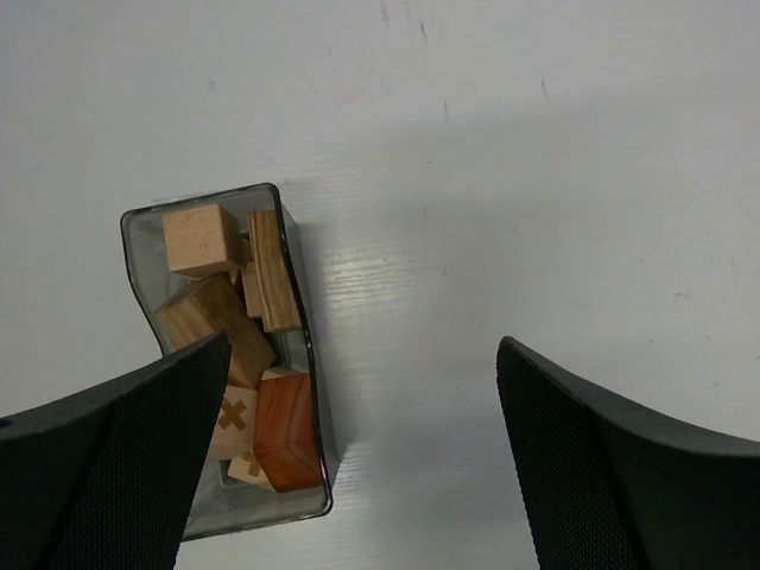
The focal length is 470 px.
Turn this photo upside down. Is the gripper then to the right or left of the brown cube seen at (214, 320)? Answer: left
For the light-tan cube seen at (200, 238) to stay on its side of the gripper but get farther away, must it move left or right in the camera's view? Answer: left
